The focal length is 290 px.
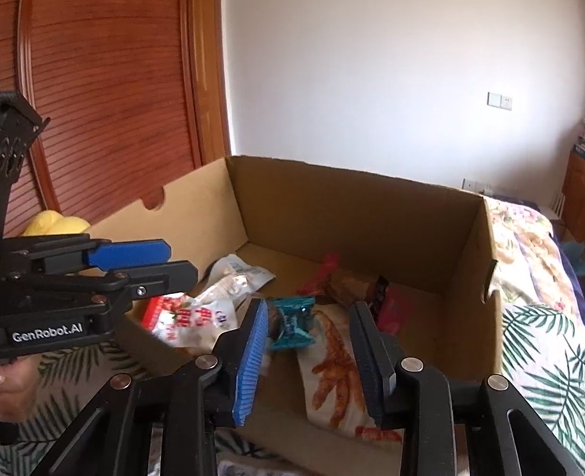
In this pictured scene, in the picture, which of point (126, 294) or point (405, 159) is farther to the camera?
point (405, 159)

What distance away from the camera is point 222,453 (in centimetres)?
17.0

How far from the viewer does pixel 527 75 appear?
3.709 ft

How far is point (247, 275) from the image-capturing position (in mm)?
326

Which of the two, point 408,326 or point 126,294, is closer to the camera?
point 126,294

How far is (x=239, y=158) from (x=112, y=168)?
2.437 feet

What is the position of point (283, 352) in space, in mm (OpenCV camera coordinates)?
(-9, 102, 247)

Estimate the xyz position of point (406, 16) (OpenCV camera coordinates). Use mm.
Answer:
(671, -1342, 1296)

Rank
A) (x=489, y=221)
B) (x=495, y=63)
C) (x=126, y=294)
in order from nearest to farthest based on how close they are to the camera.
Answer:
(x=126, y=294)
(x=489, y=221)
(x=495, y=63)

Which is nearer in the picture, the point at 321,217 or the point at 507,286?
the point at 321,217

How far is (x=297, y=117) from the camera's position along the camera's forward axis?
1.970m

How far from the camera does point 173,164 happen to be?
110.1 cm

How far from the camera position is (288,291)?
0.320 metres

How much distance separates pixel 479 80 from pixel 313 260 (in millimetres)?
1751

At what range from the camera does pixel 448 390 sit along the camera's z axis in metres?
0.062

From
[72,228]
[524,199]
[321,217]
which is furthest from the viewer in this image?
[524,199]

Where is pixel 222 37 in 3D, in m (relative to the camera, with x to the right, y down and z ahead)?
(-0.555, -1.522, 1.817)

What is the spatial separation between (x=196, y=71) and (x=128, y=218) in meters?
1.085

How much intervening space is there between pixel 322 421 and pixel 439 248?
19.8 centimetres

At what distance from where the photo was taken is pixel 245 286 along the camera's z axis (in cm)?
30.9

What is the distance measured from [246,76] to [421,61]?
4.134ft

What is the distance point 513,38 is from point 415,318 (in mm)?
1904

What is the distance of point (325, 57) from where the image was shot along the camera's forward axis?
165.6cm
